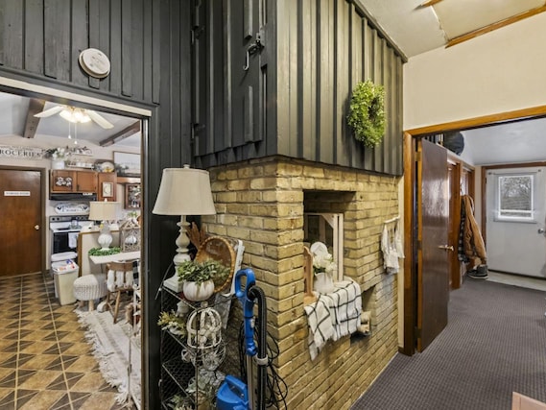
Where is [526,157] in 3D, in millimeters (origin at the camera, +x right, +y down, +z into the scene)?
(4394, -817, 4840)

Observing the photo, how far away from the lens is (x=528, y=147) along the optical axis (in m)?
4.49

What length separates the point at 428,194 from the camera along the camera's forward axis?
2.73 m

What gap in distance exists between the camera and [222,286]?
1.51 m

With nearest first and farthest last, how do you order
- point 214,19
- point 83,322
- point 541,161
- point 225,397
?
point 225,397 < point 214,19 < point 83,322 < point 541,161

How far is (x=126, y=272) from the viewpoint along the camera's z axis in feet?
10.8

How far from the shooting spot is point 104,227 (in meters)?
3.95

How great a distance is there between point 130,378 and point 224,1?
9.15ft

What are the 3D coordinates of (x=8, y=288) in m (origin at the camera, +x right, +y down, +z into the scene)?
(-4.30, 1.36, 4.08)

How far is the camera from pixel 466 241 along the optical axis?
14.6ft

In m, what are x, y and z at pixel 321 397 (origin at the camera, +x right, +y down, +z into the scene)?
(0.30, 1.21, 1.68)

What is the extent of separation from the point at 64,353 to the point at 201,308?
7.01ft

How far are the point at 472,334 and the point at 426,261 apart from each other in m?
1.11

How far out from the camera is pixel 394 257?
233 cm

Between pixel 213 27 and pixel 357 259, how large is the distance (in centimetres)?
189

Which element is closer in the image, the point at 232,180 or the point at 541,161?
the point at 232,180

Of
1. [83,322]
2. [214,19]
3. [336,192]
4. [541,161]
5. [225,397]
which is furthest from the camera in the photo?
[541,161]

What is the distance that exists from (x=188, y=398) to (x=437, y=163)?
3.06m

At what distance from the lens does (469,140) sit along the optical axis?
4.64 metres

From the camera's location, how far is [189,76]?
1.86 meters

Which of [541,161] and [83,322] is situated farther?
[541,161]

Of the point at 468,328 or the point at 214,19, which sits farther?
the point at 468,328

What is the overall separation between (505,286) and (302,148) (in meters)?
5.11
